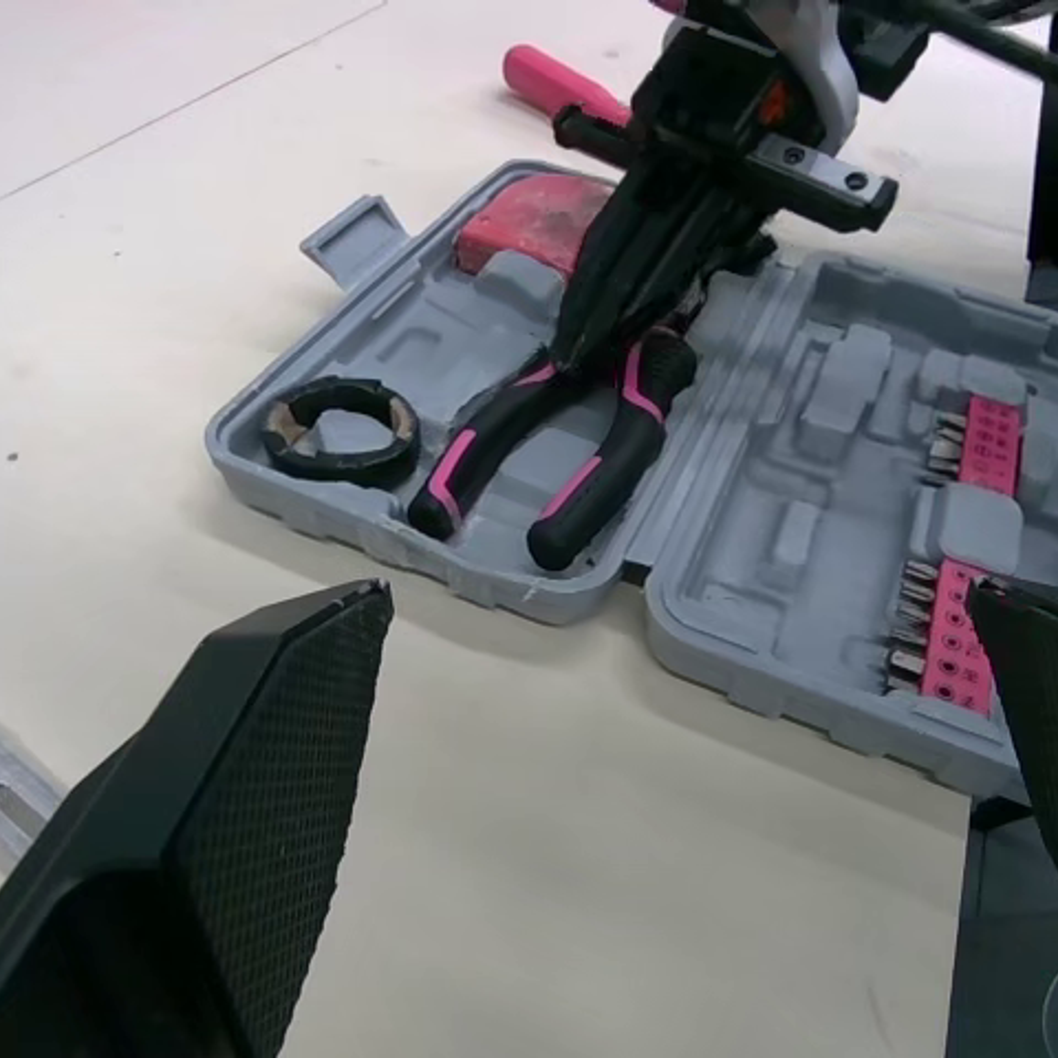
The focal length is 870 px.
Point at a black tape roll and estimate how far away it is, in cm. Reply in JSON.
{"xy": [380, 468], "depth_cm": 24.0}
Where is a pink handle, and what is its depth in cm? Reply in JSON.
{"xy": [552, 87], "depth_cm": 43.4}
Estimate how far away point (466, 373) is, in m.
0.276
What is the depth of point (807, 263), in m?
0.322
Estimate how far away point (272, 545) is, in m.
0.237
